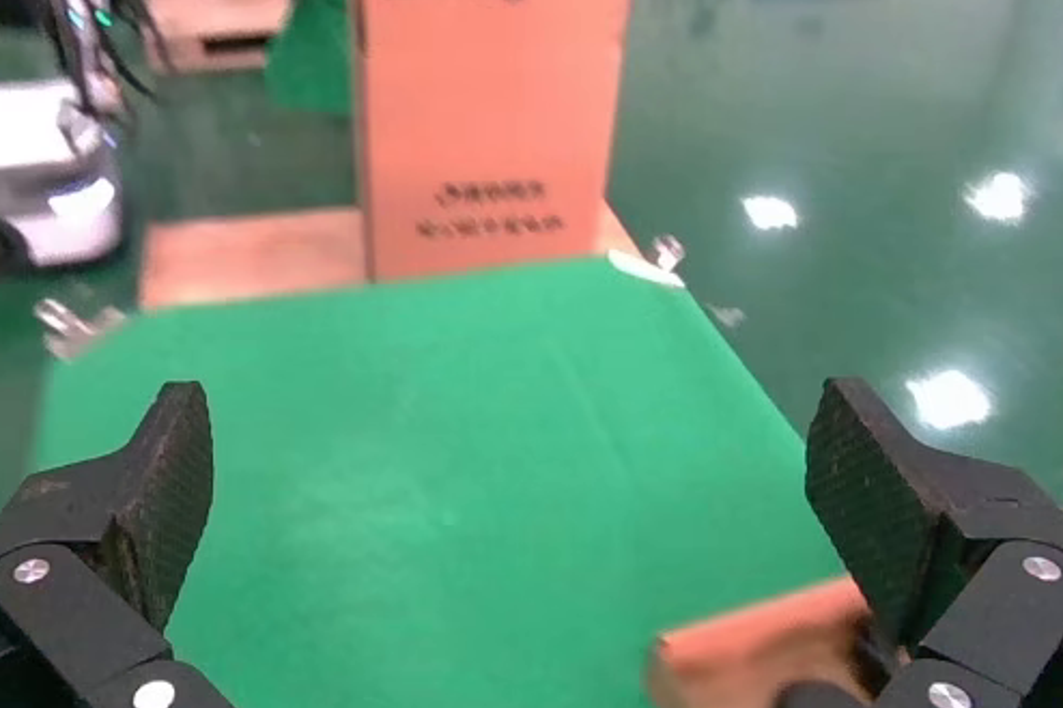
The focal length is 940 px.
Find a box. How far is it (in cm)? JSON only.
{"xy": [485, 61], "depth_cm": 139.2}
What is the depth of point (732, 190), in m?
2.223
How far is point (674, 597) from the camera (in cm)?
61.8
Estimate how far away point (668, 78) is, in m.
2.708
